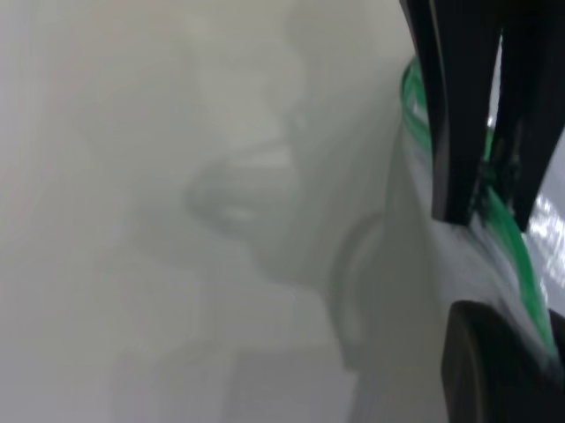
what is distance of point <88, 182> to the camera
27.4 cm.
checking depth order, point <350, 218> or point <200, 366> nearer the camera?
Point <200, 366>.
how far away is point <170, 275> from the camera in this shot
24.7 cm.
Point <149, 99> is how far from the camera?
30.8 cm.
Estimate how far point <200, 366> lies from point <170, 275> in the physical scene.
4.5 cm.
